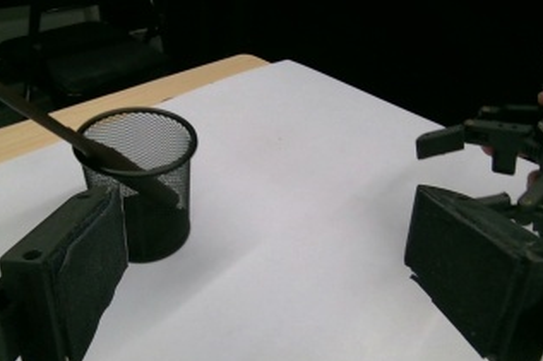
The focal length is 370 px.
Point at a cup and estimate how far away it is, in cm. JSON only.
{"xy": [148, 132], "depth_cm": 31.3}
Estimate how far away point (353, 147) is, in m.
0.485
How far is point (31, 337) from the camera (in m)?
0.071
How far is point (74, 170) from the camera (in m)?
0.393
